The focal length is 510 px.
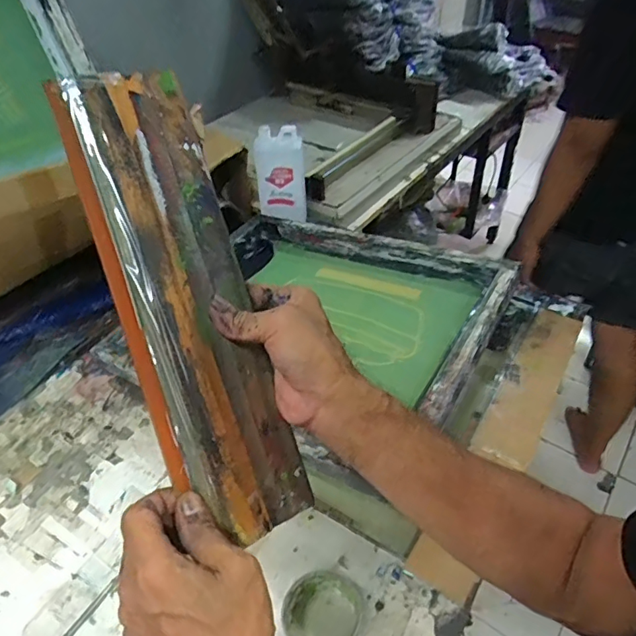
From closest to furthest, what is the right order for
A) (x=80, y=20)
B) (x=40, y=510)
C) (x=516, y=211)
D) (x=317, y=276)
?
1. (x=40, y=510)
2. (x=317, y=276)
3. (x=80, y=20)
4. (x=516, y=211)

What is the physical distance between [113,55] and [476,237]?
4.893ft

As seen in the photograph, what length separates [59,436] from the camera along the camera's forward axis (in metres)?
0.755

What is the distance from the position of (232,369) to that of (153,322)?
0.208 feet

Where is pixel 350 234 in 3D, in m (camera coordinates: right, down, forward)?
(0.061, -0.159, 0.965)

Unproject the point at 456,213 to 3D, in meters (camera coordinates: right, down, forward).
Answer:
(0.545, -0.413, 2.002)

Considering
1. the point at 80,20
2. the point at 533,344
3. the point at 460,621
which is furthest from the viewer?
the point at 80,20

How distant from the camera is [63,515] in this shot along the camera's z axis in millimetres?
676

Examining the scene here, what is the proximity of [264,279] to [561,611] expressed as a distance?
737 millimetres

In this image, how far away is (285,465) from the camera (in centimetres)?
36.7

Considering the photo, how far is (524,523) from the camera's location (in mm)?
359

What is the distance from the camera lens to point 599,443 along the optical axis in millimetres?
1503

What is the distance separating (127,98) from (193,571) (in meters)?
0.312

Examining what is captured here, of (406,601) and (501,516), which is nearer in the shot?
(501,516)

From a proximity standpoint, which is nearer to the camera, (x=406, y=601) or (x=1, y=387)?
(x=406, y=601)

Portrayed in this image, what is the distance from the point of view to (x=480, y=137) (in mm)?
1668

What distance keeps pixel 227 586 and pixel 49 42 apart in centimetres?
93.7

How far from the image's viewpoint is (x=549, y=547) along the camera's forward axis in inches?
14.03

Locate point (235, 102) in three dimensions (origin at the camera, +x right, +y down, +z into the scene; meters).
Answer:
(-0.279, -0.727, 1.712)

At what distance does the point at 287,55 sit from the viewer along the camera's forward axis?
1546 mm

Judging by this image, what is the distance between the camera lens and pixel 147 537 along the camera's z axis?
0.291 m

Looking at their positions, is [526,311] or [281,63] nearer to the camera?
[526,311]

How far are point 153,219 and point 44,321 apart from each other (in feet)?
2.747
